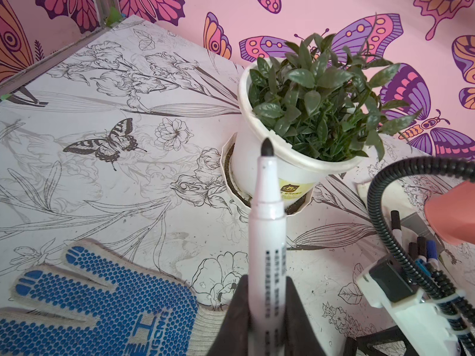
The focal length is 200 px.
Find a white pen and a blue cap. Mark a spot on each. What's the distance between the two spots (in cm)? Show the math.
White pen: pixel (267, 218), depth ≈ 6.4 cm
Blue cap: pixel (431, 245), depth ≈ 36.4 cm
Gap across the image ≈ 32.2 cm
Depth gap = 36.4 - 6.4 = 30.0 cm
Straight-line distance = sqrt(gap across the image^2 + depth gap^2) = sqrt(32.2^2 + 30.0^2) = 44.0 cm
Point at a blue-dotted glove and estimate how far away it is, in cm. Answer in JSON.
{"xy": [131, 310], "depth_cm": 20.0}
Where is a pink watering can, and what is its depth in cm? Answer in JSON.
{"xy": [471, 214], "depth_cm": 36.2}
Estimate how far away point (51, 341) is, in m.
0.17
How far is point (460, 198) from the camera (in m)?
0.38
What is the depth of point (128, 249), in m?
0.23
